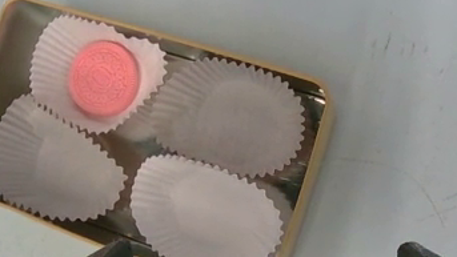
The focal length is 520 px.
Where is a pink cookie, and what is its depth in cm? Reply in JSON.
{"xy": [103, 73], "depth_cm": 30.1}
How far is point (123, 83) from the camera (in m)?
0.30
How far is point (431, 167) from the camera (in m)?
0.29
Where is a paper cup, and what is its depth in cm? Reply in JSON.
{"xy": [203, 217], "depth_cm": 28.6}
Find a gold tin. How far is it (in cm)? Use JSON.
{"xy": [25, 16], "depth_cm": 29.3}
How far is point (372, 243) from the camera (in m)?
0.29
